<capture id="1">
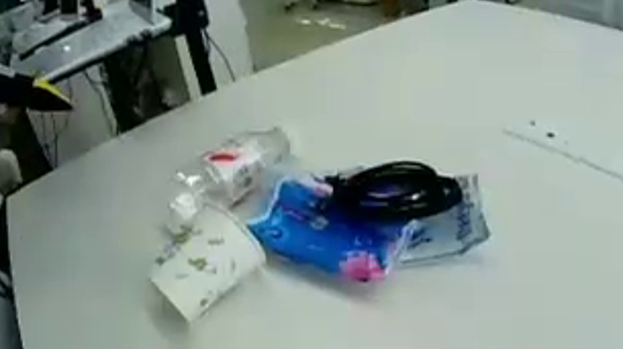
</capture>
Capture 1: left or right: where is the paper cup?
left

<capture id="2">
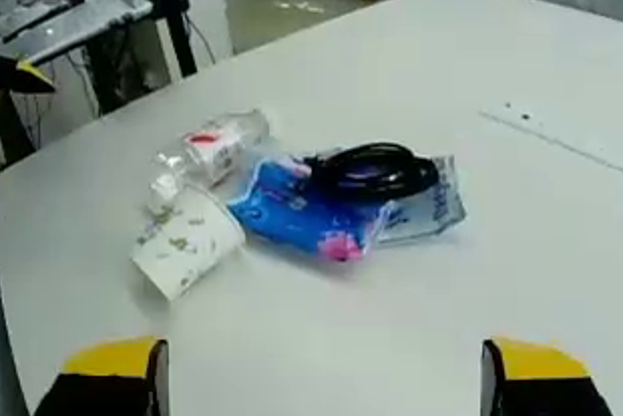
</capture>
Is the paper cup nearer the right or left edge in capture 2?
left

